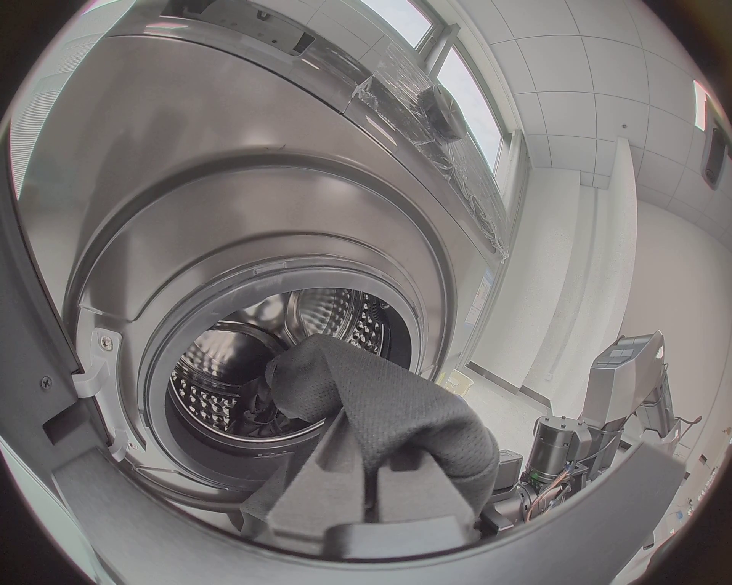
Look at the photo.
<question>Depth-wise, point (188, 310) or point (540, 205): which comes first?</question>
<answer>point (188, 310)</answer>
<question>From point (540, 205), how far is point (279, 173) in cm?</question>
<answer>294.0</answer>
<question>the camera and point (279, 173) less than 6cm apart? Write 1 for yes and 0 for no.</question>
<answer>0</answer>
